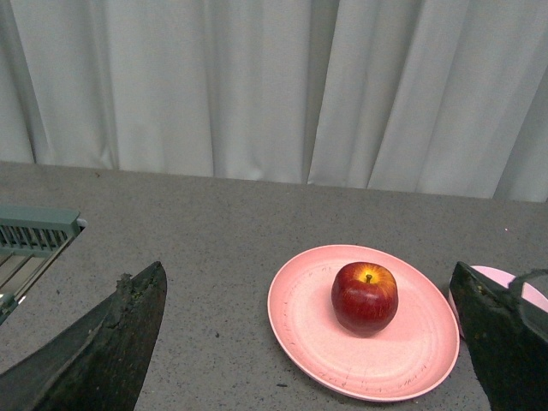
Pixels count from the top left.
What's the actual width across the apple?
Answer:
7.3 centimetres
